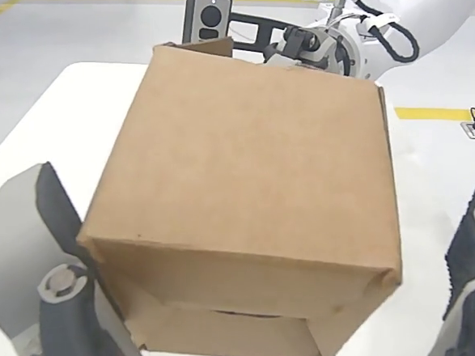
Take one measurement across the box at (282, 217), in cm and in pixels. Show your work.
Actual size ≈ 7.2 cm
Edge pixels: (96, 188), (400, 236)
Apparent size = √((400 − 96)² + (236 − 188)²) = 308 px
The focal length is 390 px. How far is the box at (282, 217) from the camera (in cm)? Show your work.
Distance from the camera = focal length × actual size ÷ apparent size = 390 × 7.2 ÷ 308 = 9.1 cm
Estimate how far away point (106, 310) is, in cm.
7.7
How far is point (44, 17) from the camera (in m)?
2.544
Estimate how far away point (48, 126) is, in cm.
56.3
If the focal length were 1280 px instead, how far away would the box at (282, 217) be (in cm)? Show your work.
Distance from the camera = focal length × actual size ÷ apparent size = 1280 × 7.2 ÷ 308 = 29.9 cm
